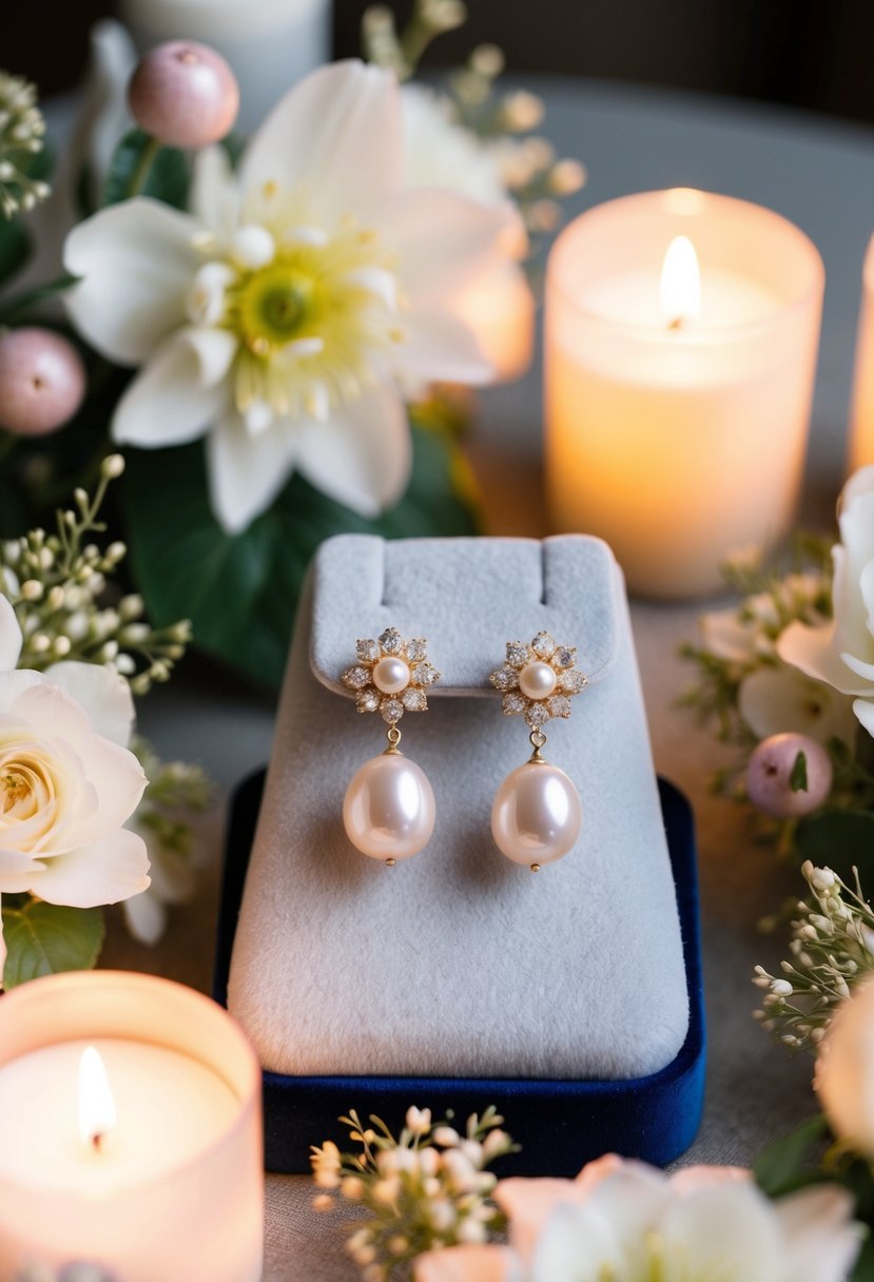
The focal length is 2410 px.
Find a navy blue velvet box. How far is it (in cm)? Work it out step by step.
Position in the image: (521, 1102)
Endpoints: (217, 997), (701, 1082)
Size in pixels = sqrt((701 - 217)^2 + (1082 - 997)^2) = 491 px
True size: about 6.2 cm
Distance from the camera = focal length * true size / size in pixels = 2410 * 6.2 / 491 = 30.4 cm
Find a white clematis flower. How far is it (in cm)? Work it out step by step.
Position in the image: (291, 300)
Endpoints: (179, 443), (399, 93)
Size in pixels = sqrt((399 - 179)^2 + (443 - 93)^2) = 413 px
True size: about 6.4 cm
Distance from the camera = focal length * true size / size in pixels = 2410 * 6.4 / 413 = 37.3 cm
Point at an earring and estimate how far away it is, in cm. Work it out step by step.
Position in the image: (390, 775)
Endpoints: (390, 867), (392, 628)
Size in pixels = sqrt((392 - 390)^2 + (867 - 628)^2) = 239 px
True size: about 3.1 cm
Distance from the camera = focal length * true size / size in pixels = 2410 * 3.1 / 239 = 31.3 cm
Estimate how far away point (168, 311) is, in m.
0.371
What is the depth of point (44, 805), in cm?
30.1
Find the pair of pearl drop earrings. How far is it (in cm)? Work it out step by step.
Position in the image: (408, 788)
Endpoints: (367, 761), (569, 779)
Size in pixels = sqrt((569 - 367)^2 + (779 - 761)^2) = 203 px
True size: about 2.6 cm
Distance from the camera = focal length * true size / size in pixels = 2410 * 2.6 / 203 = 30.9 cm
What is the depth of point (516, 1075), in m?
0.303
